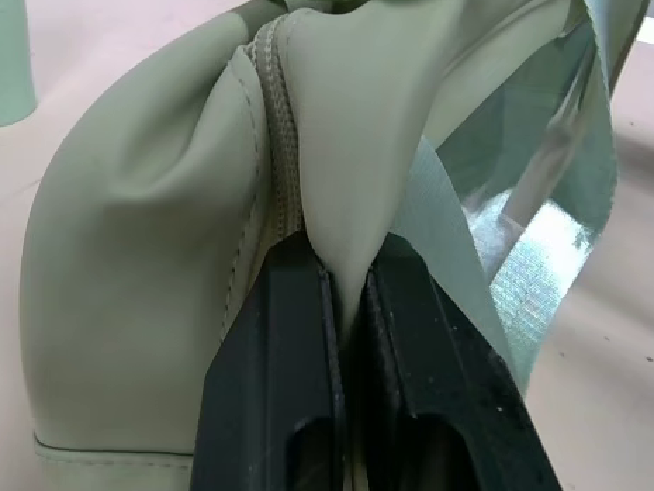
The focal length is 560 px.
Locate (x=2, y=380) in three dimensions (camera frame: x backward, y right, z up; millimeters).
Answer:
(-211, -128, -54)

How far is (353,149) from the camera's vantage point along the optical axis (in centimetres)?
8.2

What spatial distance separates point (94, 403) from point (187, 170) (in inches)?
1.83

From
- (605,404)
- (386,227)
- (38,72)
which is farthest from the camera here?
(38,72)

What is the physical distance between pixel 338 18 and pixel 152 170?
0.042 metres

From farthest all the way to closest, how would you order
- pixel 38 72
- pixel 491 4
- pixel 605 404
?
pixel 38 72, pixel 605 404, pixel 491 4

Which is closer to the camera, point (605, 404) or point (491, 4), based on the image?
point (491, 4)

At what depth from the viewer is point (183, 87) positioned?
98 mm

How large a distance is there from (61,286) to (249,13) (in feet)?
0.215

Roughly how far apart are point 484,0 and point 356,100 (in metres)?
0.044

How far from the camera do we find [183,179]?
90mm

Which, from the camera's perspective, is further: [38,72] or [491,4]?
[38,72]

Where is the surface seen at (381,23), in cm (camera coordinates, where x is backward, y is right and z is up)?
(-9.4, 0.9, 3.8)

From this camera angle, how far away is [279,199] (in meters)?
0.095

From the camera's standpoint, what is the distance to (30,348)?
0.322 feet

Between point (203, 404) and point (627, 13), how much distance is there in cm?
18.5

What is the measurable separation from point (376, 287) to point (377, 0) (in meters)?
0.056

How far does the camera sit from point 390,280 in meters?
0.073

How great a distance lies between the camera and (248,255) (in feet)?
0.321

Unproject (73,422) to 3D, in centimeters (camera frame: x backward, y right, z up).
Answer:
(-10.1, -4.7, -3.3)

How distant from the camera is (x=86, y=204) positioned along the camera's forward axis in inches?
3.54

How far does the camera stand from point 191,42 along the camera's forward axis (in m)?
0.105

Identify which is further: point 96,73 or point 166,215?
point 96,73
